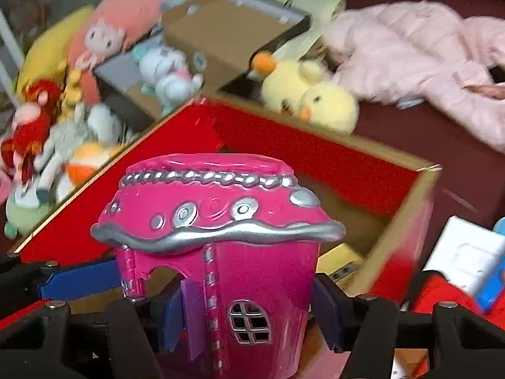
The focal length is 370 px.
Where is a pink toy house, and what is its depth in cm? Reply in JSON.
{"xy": [231, 221], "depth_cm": 12.5}
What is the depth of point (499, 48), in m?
0.664
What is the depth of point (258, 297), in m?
0.130
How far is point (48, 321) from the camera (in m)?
0.075
